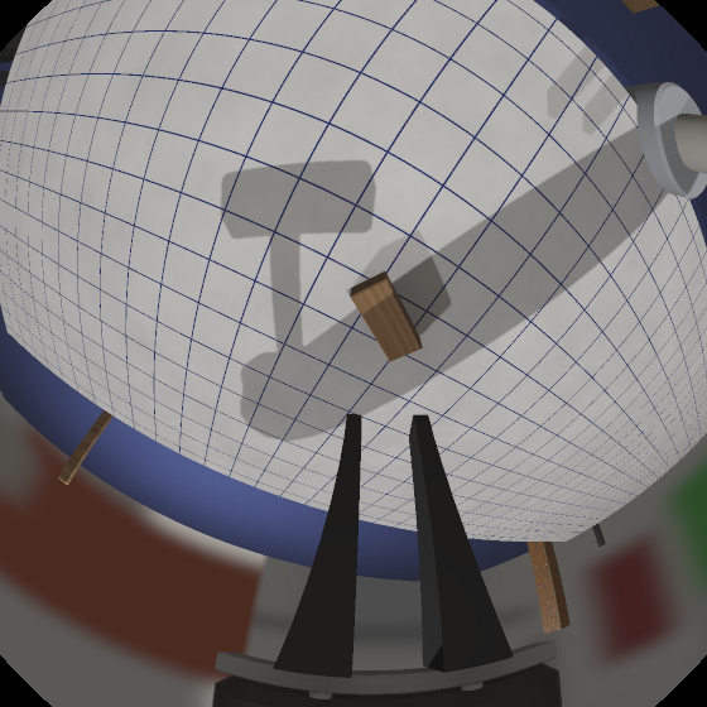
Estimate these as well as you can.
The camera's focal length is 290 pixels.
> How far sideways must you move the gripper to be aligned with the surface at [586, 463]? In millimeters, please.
right by 296
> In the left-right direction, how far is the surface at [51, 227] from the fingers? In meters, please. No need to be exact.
left by 0.29
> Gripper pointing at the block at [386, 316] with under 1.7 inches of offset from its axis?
yes
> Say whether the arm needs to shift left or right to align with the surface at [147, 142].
left
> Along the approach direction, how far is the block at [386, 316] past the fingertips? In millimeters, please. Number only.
67
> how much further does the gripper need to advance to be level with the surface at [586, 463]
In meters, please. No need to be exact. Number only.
0.08
